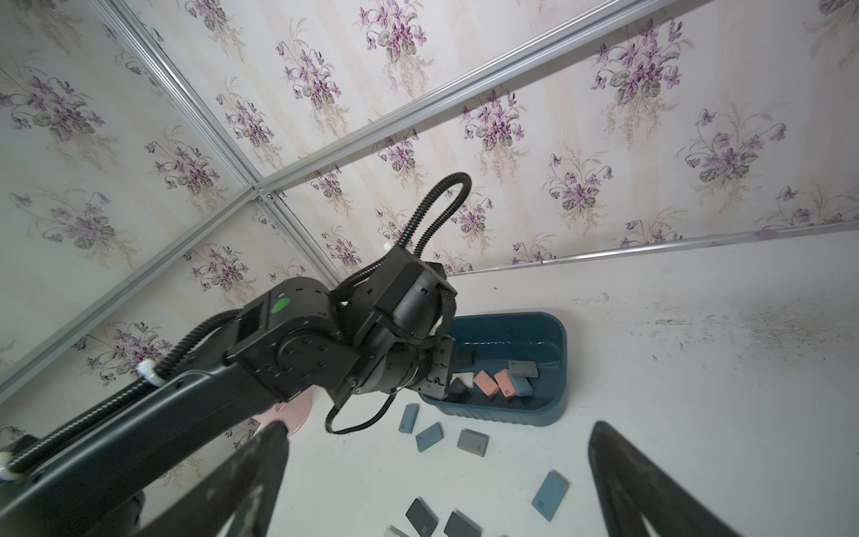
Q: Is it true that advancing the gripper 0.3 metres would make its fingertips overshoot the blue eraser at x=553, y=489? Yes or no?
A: Yes.
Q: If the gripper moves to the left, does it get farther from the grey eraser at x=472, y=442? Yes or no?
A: Yes.
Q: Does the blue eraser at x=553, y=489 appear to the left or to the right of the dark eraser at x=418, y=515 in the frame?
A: Right.
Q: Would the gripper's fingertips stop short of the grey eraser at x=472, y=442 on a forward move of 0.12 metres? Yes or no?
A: Yes.
